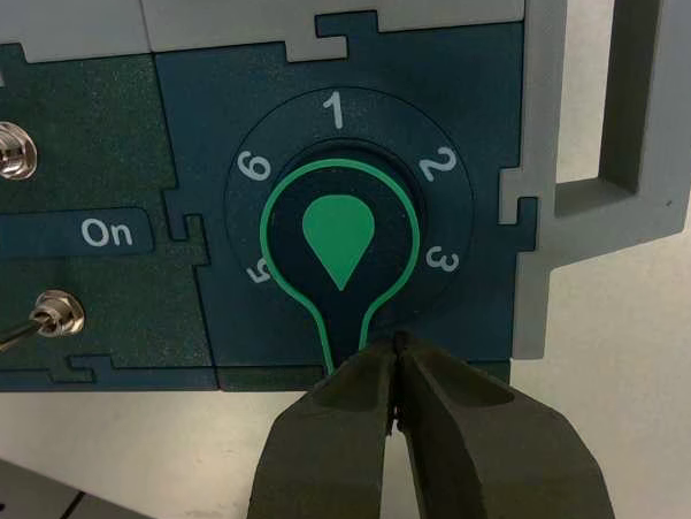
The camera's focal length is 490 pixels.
> Tell me the depth offset from the knob at (340, 245) to the surface at (136, 244). (Unit: inches)
about 1.2 inches
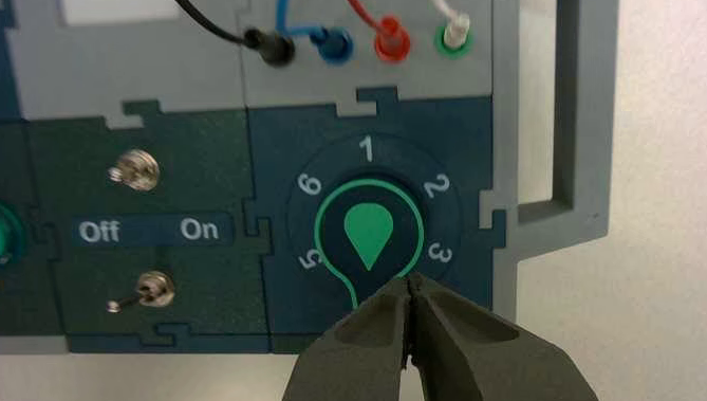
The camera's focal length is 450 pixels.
> Tell me the depth offset from the knob at (369, 231) to the surface at (691, 324). (Unit: inches)
about 3.7 inches
